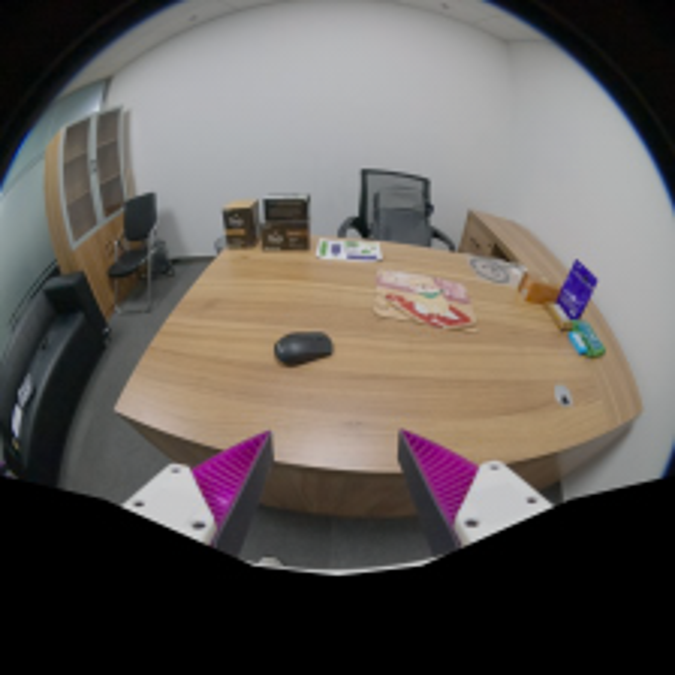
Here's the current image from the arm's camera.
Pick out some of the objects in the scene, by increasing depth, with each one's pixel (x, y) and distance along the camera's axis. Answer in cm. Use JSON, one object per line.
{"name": "black computer mouse", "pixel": [296, 348], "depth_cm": 46.2}
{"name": "orange box", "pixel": [537, 290], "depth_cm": 64.4}
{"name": "brown cardboard box", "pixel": [239, 218], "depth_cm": 70.8}
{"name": "brown cardboard box", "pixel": [293, 233], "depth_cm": 73.5}
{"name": "white printed paper", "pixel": [366, 251], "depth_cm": 79.4}
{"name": "black chair", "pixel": [393, 206], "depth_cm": 129.1}
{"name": "wooden cabinet", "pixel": [477, 239], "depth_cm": 131.5}
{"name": "black chair", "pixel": [137, 248], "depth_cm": 166.8}

